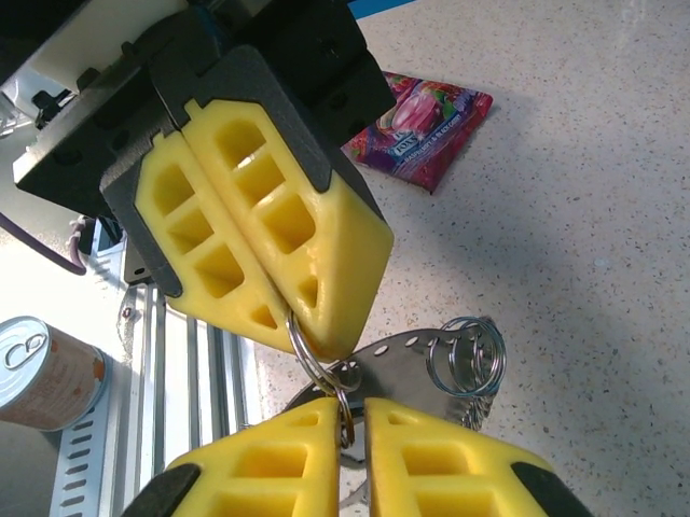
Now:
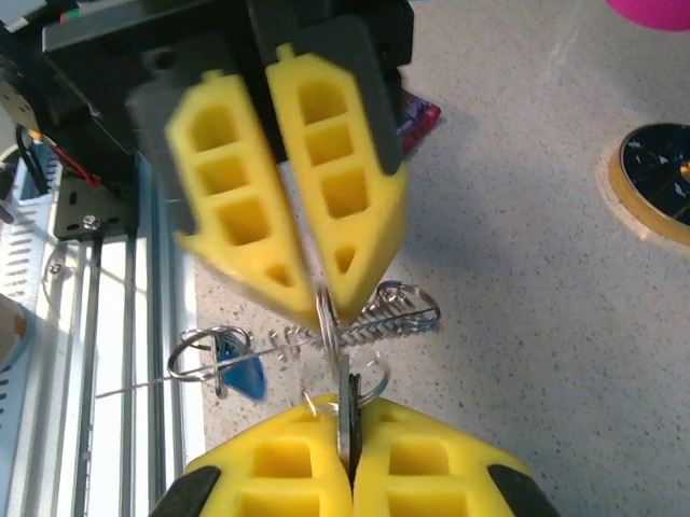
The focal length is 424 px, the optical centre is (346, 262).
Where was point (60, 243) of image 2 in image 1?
[131, 288]
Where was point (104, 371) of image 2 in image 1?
[172, 409]
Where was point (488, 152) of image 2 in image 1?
[553, 134]
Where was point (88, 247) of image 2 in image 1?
[154, 288]
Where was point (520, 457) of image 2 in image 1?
[628, 493]
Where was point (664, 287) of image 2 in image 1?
out of view
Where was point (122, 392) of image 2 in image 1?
[189, 432]
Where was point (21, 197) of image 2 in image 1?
[98, 249]
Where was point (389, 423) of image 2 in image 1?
on the gripper
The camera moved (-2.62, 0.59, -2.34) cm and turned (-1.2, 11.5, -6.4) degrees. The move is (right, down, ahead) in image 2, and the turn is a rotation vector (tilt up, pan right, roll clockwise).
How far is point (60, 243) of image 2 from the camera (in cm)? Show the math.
Same point in image 1: (131, 288)
Lens distortion: small
Corrected for the turn = (131, 288) rotated by (1.2, -11.5, 6.4) degrees = (9, 249)
Shift in x = 9 - 60 = -51 px
Pixels from centre = 9 - 346 = -337 px
Depth = (focal length * move right - pixels from centre * move ahead) / shift = (424 * (-2.62) - (-337) * (-2.34)) / (-51) = (-1110.88 - 788.58) / (-51) = -1899.46 / (-51) = 37.2 cm
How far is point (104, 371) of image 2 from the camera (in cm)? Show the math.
Same point in image 1: (172, 409)
Lens distortion: small
Corrected for the turn = (172, 409) rotated by (1.2, -11.5, 6.4) degrees = (46, 388)
Shift in x = 46 - 104 = -58 px
Pixels from centre = 46 - 346 = -300 px
Depth = (focal length * move right - pixels from centre * move ahead) / shift = (424 * (-2.62) - (-300) * (-2.34)) / (-58) = (-1110.88 - 702) / (-58) = -1812.88 / (-58) = 31.3 cm
